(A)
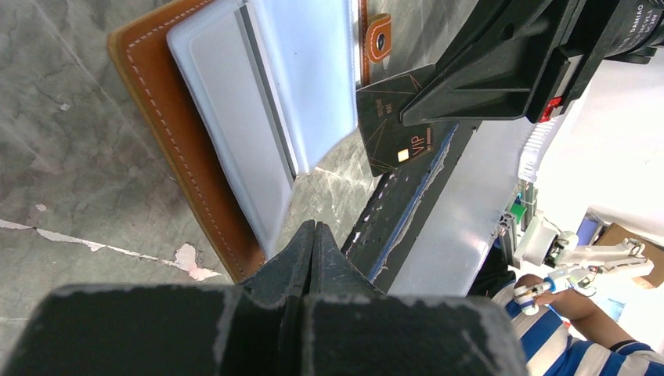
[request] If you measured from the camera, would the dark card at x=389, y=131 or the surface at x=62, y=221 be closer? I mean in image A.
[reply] the surface at x=62, y=221
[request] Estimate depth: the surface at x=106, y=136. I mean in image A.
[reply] 12.4 centimeters
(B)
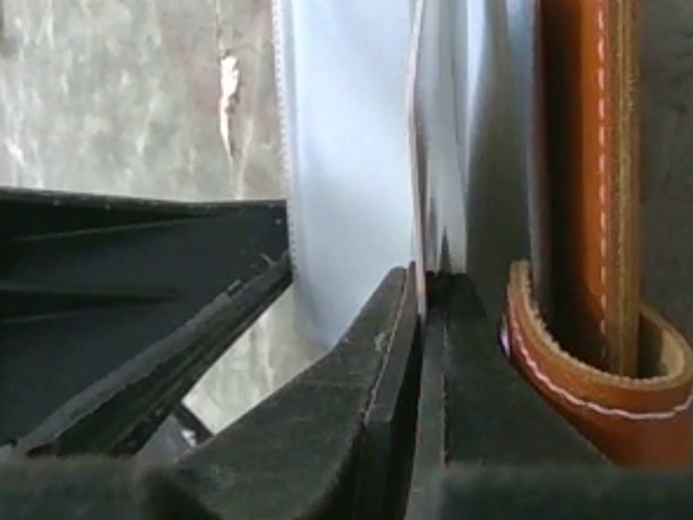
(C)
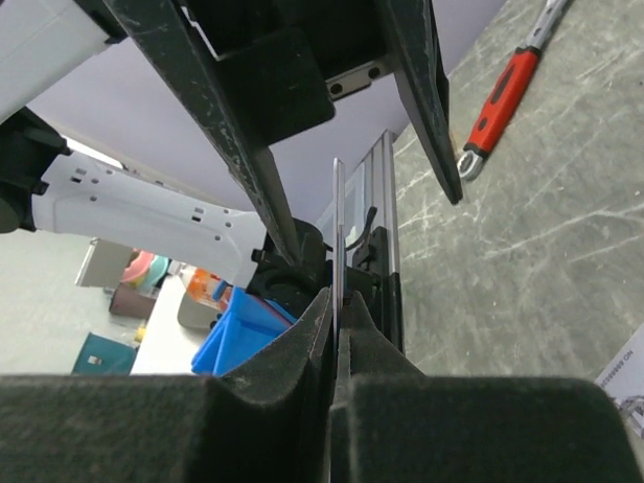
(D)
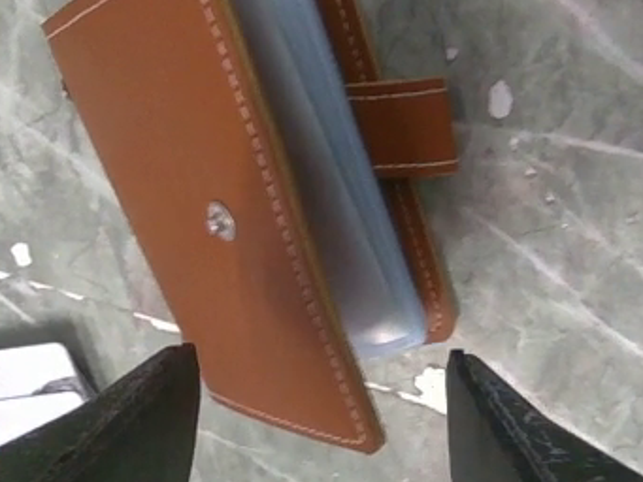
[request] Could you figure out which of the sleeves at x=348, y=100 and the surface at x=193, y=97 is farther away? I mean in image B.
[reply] the surface at x=193, y=97
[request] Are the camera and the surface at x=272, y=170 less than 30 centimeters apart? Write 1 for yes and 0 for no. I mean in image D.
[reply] 1
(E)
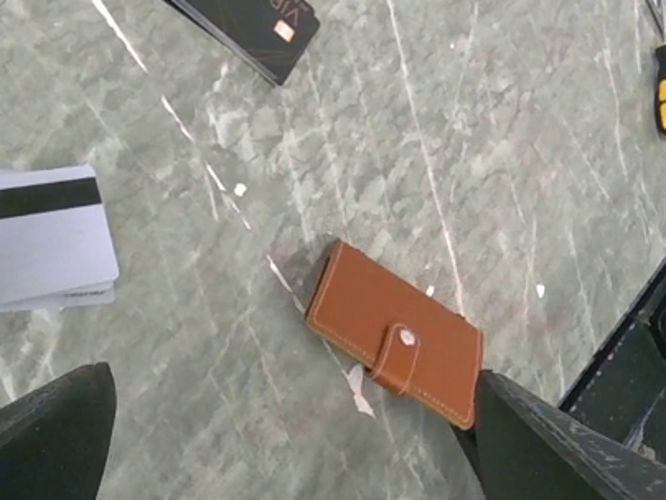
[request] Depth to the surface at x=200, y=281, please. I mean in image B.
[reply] 23.7 centimeters
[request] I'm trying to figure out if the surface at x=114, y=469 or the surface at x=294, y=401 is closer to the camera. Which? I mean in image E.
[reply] the surface at x=114, y=469
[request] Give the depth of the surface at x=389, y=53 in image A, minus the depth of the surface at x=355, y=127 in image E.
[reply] -21.4 centimeters
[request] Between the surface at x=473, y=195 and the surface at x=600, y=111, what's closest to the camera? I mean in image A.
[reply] the surface at x=473, y=195
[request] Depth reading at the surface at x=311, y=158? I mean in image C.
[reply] 74.6 centimeters
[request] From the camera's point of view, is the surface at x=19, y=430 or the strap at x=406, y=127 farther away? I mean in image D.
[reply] the surface at x=19, y=430
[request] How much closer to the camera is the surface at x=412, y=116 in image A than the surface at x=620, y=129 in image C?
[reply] 6.1 centimeters
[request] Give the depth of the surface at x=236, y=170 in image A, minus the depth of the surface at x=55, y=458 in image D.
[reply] 3.5 centimeters
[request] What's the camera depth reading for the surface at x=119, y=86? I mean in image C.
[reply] 66.2 centimeters
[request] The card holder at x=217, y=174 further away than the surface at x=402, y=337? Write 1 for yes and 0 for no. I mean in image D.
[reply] 0
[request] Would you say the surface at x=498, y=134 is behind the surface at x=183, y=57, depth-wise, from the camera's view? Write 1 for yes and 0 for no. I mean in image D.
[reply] 1
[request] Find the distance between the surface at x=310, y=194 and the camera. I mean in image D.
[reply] 18.1 centimeters
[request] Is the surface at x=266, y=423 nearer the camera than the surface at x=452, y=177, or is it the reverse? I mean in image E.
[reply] the surface at x=266, y=423
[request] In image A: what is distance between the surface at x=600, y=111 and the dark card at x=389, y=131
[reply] 130.9 centimeters
